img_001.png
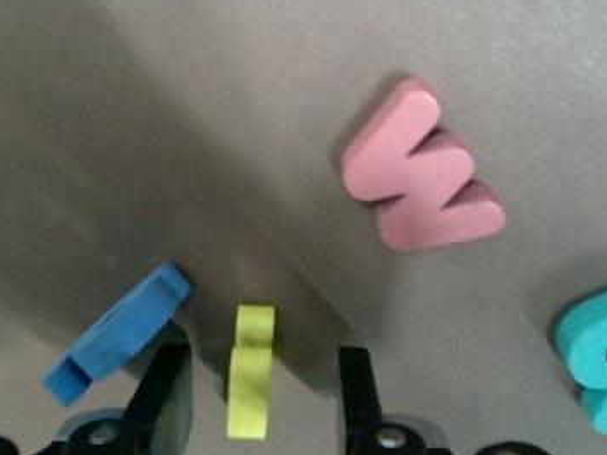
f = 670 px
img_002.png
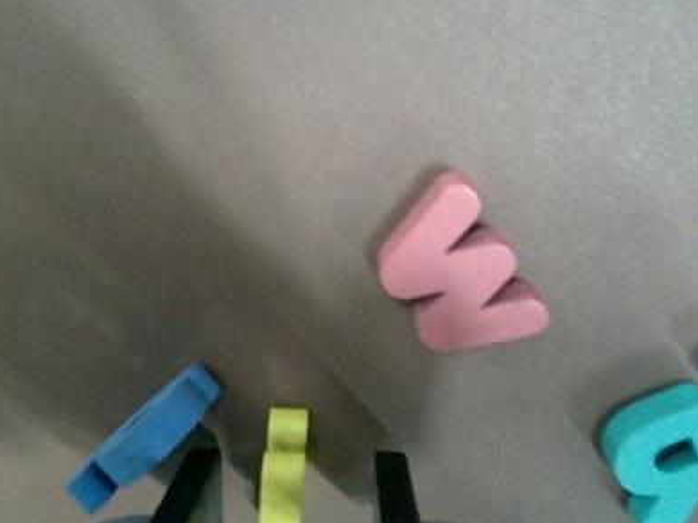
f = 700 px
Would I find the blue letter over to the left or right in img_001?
left

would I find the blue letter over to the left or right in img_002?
left

